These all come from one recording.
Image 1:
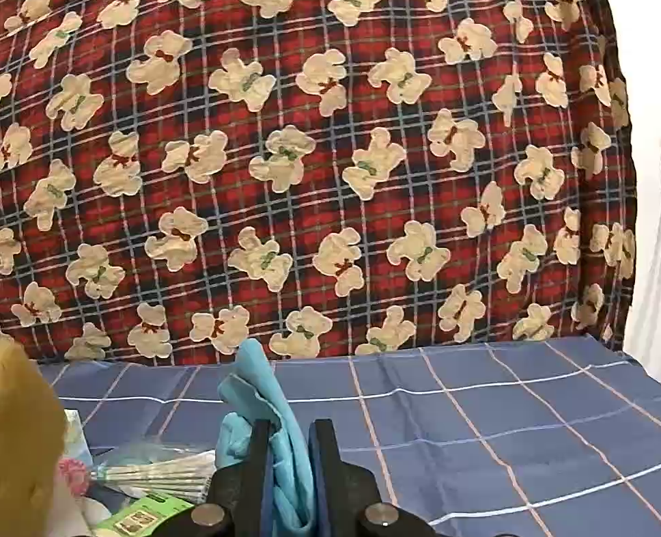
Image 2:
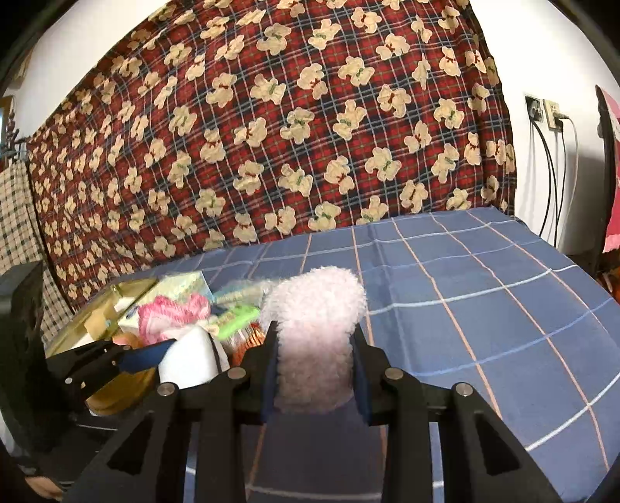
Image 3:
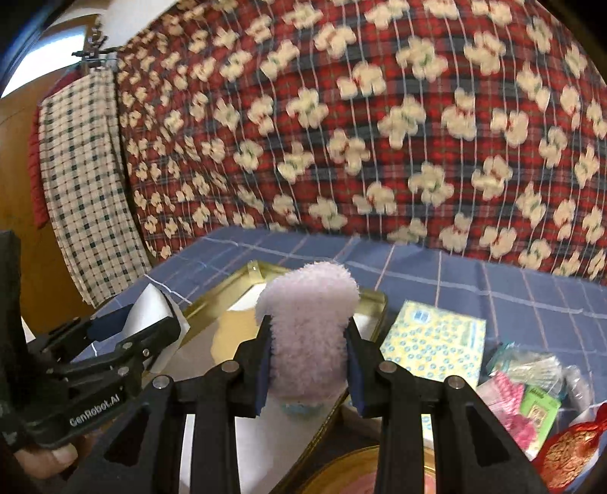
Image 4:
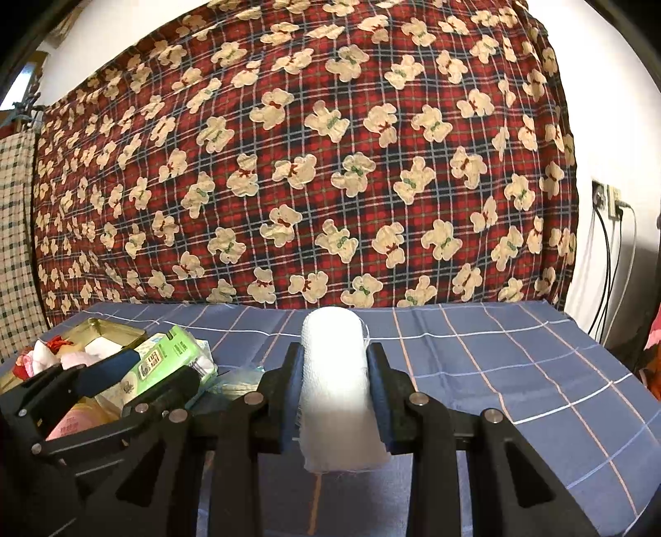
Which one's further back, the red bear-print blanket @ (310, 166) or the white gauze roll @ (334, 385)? The red bear-print blanket lies farther out.
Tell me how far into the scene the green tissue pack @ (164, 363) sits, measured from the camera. Around 0.120 m.
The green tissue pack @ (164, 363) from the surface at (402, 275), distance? Around 0.397 m.
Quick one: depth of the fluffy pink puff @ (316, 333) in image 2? 0.097 m, roughly.
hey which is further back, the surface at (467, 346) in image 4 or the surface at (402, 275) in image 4 Looks like the surface at (402, 275) in image 4.
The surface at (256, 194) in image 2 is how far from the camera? About 0.486 m.
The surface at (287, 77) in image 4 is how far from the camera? 0.314 m or so.
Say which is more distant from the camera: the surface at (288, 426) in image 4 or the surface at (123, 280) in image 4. I think the surface at (123, 280) in image 4.
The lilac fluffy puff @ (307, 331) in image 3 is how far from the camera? The depth is 0.094 m.
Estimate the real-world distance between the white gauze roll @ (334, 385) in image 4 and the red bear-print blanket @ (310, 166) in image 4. I'd say 0.368 m.
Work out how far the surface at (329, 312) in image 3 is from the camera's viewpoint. 0.099 m.
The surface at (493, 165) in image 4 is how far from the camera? I'd estimate 0.350 m.
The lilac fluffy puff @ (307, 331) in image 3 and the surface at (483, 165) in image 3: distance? Roughly 0.365 m.
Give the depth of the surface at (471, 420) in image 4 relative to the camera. It's roughly 0.068 m from the lens.
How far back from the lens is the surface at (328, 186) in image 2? 0.479 m, roughly.
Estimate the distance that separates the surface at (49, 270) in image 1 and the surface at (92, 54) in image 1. I'd say 0.269 m.
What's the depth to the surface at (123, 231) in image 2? It's roughly 0.524 m from the lens.
